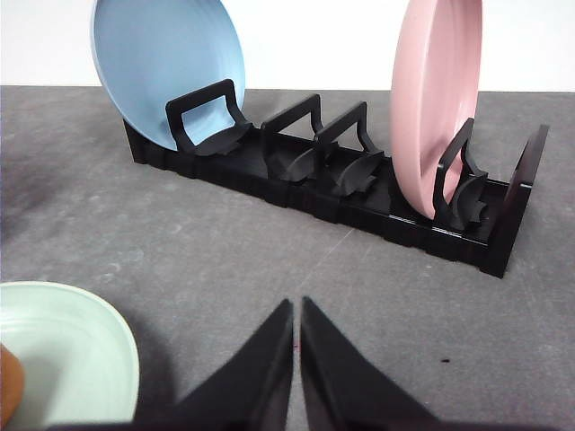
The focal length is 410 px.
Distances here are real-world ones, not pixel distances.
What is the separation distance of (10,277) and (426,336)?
1.015 feet

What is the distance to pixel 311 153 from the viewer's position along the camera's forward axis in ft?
1.406

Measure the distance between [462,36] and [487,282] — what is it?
0.728 ft

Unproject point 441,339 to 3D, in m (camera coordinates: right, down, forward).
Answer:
(0.092, 0.079, 0.257)

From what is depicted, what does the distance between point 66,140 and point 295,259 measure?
0.389m

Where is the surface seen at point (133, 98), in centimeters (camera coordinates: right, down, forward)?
(-16.5, -11.8, 41.6)

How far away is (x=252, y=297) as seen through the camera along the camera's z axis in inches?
11.47

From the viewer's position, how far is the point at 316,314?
0.369 ft

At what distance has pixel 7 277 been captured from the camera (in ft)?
1.028

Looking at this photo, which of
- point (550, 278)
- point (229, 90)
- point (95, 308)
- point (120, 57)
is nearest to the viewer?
point (95, 308)

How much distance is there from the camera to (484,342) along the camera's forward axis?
255mm

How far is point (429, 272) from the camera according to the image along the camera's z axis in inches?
12.21

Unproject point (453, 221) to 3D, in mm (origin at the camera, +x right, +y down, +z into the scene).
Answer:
(125, 5, 322)

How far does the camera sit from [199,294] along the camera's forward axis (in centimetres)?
29.6

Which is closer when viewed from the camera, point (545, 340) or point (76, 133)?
point (545, 340)

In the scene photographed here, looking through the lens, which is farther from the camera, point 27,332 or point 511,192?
point 511,192

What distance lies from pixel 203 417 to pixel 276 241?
27.8 cm

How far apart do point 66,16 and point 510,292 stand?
2.511 feet

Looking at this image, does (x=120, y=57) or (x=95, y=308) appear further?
(x=120, y=57)

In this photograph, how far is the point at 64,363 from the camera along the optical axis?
243 millimetres

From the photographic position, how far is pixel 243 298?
291 millimetres

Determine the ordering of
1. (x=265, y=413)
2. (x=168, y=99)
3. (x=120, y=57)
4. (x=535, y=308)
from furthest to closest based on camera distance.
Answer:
(x=168, y=99) > (x=120, y=57) > (x=535, y=308) > (x=265, y=413)

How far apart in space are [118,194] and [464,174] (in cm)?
34.4
